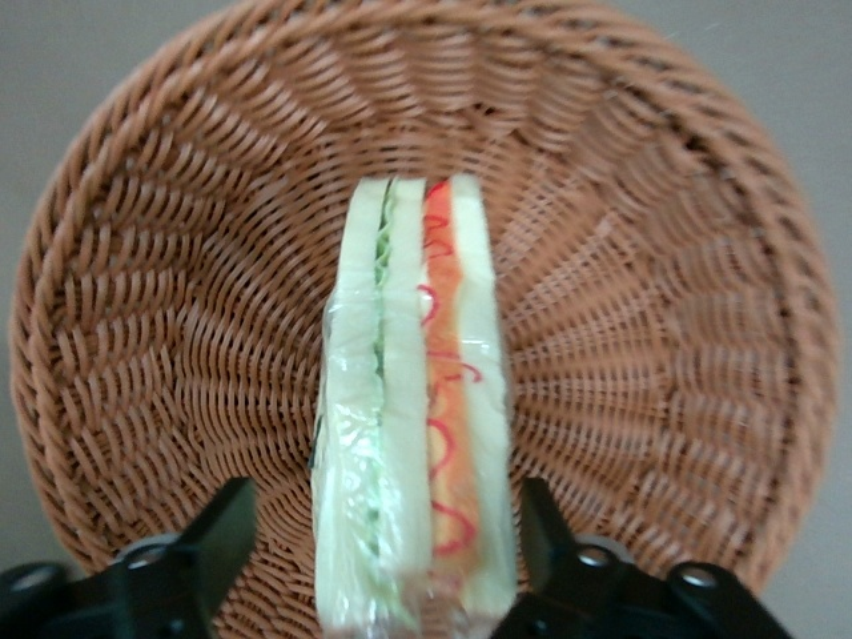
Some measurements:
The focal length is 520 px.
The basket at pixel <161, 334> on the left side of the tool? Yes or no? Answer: yes
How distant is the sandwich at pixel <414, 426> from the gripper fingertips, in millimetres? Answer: roughly 39 millimetres
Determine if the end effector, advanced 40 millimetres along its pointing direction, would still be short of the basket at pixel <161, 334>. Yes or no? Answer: yes
